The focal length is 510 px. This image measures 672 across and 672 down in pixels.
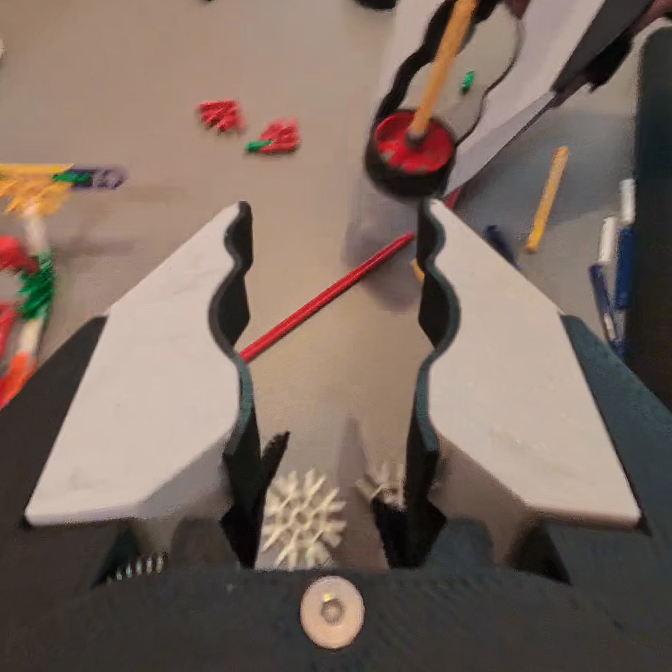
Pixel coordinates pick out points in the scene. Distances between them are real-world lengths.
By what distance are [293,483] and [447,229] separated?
0.525ft

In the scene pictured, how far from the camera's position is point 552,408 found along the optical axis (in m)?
0.08

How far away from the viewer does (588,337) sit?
88 mm

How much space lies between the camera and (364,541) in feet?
0.79

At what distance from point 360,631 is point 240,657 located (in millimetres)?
11

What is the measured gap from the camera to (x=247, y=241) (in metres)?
0.12

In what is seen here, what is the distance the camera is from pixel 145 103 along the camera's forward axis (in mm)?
296

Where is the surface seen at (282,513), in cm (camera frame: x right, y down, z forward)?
(-2.3, 7.4, 23.6)

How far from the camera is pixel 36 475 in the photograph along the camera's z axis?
69 mm

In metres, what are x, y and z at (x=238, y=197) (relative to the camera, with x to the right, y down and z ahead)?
(-0.057, -0.083, 0.286)

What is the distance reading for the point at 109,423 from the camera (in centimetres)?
7.5

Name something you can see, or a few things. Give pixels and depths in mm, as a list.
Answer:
- grey counter (124, 59): 305 mm
- wheel (409, 152): 226 mm

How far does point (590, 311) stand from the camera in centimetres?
29.4
